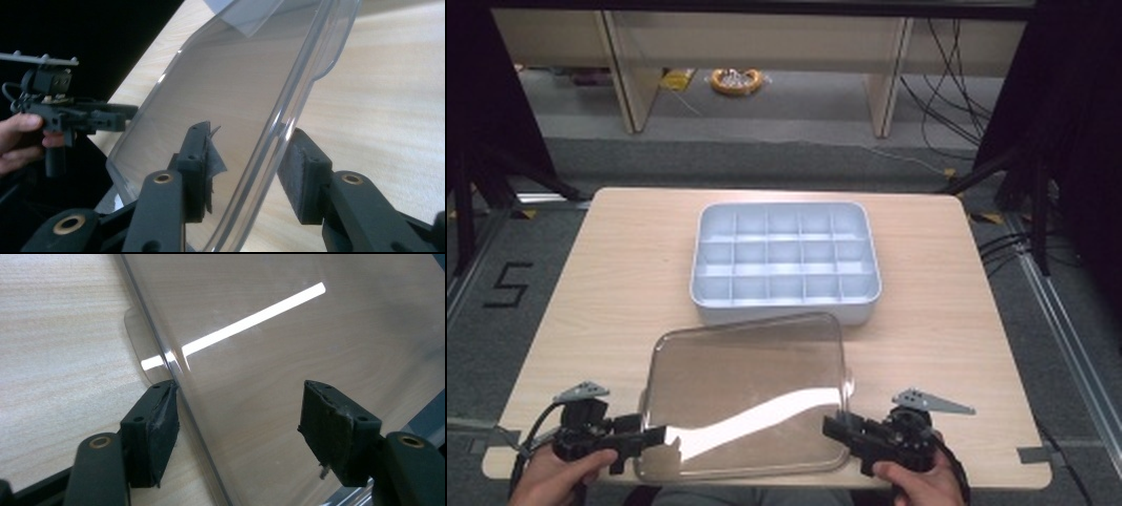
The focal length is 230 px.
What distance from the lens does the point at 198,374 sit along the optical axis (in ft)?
0.405

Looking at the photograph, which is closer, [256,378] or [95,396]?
[95,396]

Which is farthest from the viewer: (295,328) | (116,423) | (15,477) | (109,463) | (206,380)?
(295,328)

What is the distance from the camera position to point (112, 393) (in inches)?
3.85

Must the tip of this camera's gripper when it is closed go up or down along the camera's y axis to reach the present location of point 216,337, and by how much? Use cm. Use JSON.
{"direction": "up", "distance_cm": 3.2}

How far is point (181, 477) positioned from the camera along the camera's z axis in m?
0.098

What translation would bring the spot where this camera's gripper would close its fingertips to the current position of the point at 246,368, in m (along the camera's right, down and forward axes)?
(0.005, -0.014, 0.029)

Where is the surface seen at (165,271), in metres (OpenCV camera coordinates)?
(-0.034, -0.066, 0.137)

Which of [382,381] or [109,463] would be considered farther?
[382,381]

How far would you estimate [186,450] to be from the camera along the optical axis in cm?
9.3

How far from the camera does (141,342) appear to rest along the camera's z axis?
11.3cm

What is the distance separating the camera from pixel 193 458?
0.308 ft

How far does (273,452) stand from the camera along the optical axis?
12.9cm

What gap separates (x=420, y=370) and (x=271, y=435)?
0.791 ft

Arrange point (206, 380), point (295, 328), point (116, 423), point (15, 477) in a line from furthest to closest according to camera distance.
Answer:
point (295, 328) → point (206, 380) → point (116, 423) → point (15, 477)

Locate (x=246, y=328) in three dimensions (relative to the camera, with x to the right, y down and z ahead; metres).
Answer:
(0.017, -0.035, 0.153)

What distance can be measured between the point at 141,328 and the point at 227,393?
0.057 metres

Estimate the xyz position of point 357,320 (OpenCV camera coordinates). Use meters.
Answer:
(0.139, -0.060, 0.231)

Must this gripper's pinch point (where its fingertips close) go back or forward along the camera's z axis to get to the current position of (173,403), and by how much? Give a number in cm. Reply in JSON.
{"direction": "back", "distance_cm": 2.5}

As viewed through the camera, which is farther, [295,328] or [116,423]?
[295,328]

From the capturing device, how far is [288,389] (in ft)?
0.494

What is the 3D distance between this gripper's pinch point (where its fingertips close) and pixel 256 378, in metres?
0.032

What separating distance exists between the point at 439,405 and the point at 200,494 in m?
0.293

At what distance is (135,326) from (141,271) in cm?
3.7

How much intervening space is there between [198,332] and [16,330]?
0.082m

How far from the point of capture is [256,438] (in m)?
0.126

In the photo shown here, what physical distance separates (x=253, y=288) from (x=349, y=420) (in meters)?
0.134
